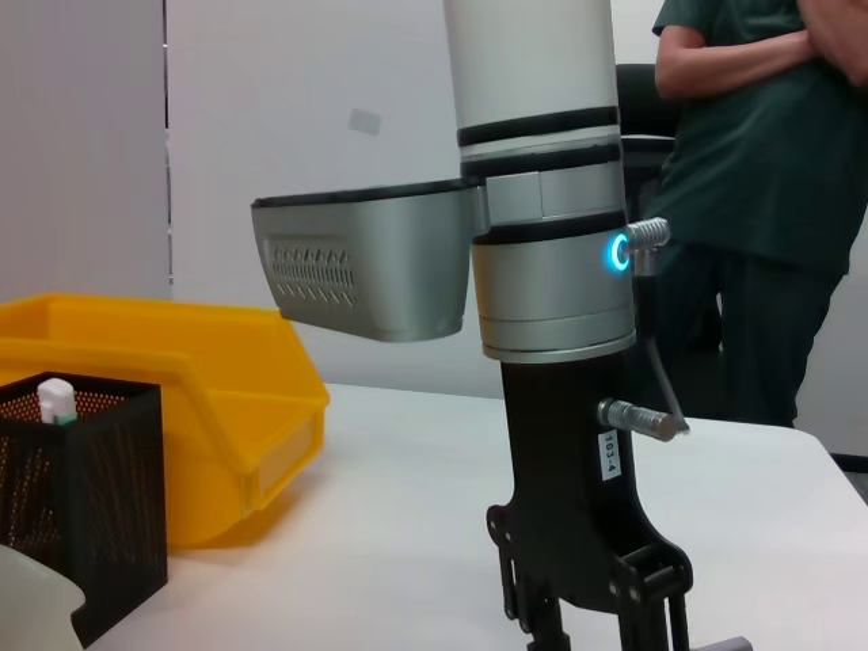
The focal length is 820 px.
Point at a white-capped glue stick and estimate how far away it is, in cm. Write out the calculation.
Position in the image: (56, 392)
Edges: (54, 378), (60, 424)
Span in pixels = sqrt((60 - 54)^2 + (424 - 378)^2) = 46 px
Real span: about 2.0 cm
Depth = focal length * real span / span in pixels = 820 * 2.0 / 46 = 35.7 cm
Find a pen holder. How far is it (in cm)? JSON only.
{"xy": [83, 494], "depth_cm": 37.2}
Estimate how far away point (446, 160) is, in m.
0.804
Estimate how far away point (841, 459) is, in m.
2.643
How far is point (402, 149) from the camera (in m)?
0.804
